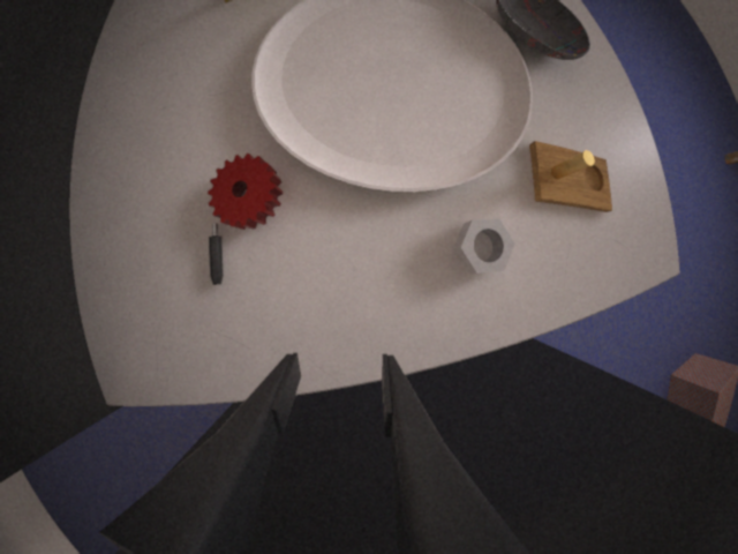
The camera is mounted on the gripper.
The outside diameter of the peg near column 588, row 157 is 1.2 centimeters.
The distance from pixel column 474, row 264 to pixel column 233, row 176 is 18.8 centimeters.
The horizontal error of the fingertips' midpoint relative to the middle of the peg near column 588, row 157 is 21.8 centimeters.
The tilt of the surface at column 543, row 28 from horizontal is 0 degrees.
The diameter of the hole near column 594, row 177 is 2.7 centimeters.
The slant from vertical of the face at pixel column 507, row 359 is 0 degrees.
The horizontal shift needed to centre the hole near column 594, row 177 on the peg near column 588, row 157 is 5.1 centimeters.
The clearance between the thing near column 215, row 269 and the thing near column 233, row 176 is 0.6 centimeters.
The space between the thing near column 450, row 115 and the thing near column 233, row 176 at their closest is 1.6 centimeters.
